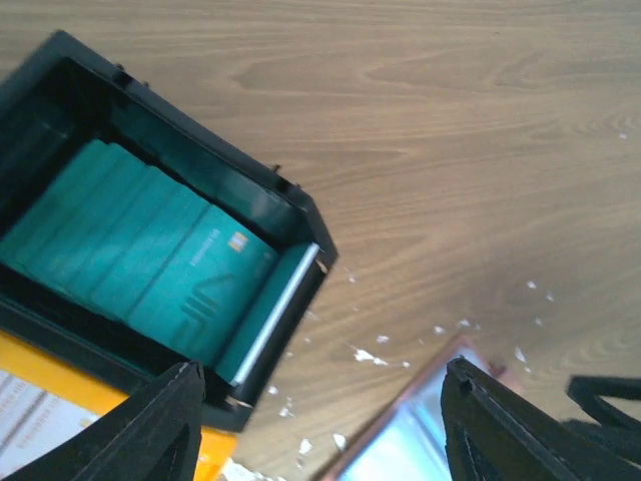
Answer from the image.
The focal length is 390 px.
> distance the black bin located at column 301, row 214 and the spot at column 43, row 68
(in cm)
12.7 cm
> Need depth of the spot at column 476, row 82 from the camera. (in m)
0.363 m
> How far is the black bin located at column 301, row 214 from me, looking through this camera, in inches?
8.1 in
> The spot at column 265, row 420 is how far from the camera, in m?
0.250 m
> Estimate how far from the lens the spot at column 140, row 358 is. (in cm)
19.2 cm
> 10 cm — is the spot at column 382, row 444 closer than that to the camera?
No
